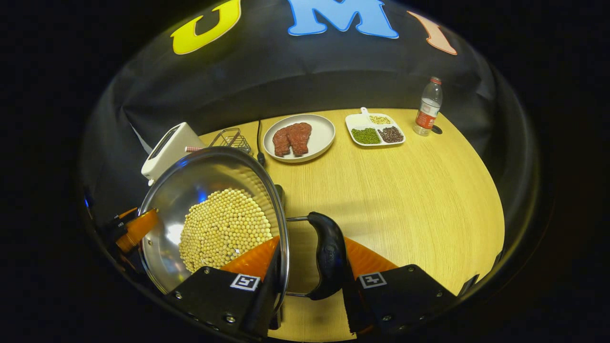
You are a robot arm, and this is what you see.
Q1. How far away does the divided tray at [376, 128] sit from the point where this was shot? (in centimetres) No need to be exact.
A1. about 39 cm

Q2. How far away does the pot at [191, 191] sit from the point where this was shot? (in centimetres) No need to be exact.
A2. about 20 cm

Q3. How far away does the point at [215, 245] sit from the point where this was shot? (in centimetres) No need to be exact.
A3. about 16 cm

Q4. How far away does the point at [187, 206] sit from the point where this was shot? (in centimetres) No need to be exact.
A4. about 20 cm

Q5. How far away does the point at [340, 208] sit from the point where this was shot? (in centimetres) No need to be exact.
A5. about 29 cm

